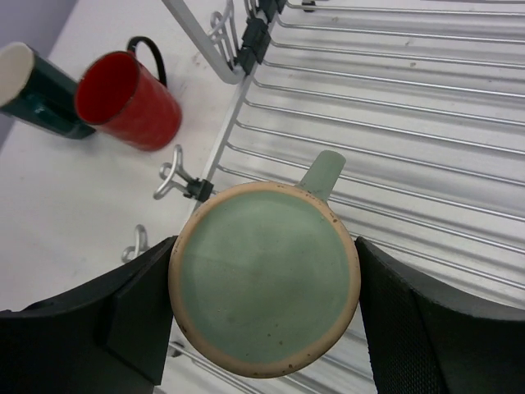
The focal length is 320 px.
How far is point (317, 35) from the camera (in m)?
0.370
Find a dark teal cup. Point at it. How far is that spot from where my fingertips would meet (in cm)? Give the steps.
Where the fingertips would meet: pixel (266, 241), depth ~ 14.9 cm
Dark teal cup: pixel (37, 91), depth ~ 35.3 cm
Ahead = object depth - fingertip depth = 35.3 - 14.9 = 20.4 cm
Right of the fingertips ~ -25.6 cm
Down from the fingertips ~ -14.1 cm
Straight-line distance = sqrt(ahead**2 + right**2 + down**2) = sqrt(20.4**2 + (-25.6)**2 + (-14.1)**2) = 35.6 cm
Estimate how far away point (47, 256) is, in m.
0.418
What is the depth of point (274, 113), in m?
0.361
